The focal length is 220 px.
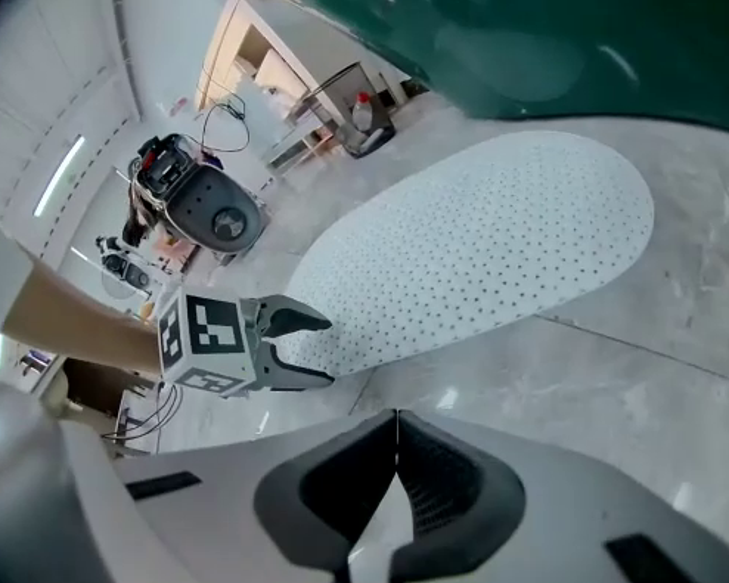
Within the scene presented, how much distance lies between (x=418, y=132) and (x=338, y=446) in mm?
751

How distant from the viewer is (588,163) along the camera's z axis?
0.657ft

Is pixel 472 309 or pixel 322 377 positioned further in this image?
pixel 322 377

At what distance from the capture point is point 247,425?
14.30 inches

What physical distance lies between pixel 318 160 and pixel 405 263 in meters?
1.102

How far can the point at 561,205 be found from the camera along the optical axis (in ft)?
0.670

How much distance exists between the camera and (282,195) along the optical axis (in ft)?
3.779

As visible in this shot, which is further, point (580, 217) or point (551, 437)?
point (580, 217)

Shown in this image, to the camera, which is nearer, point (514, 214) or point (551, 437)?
point (551, 437)

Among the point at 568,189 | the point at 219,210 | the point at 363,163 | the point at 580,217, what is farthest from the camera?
the point at 219,210

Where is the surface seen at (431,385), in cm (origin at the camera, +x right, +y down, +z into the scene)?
(6.7, 9.8, 21.1)

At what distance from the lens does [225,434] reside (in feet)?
1.295

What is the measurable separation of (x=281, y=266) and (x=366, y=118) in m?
0.554

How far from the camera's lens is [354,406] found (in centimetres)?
25.4

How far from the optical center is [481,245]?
25.2 cm

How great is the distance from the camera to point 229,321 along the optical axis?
0.193 metres

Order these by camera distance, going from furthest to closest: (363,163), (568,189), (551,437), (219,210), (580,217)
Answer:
(219,210)
(363,163)
(568,189)
(580,217)
(551,437)

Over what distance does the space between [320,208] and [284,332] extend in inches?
17.80

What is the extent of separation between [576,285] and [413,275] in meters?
0.195

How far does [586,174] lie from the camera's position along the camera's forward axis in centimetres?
19.6

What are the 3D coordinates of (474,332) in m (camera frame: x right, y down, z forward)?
(0.113, 0.043, 0.209)

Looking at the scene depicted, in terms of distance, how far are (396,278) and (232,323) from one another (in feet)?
0.692

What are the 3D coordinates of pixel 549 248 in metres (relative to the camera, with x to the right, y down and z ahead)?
(0.202, -0.050, 0.194)
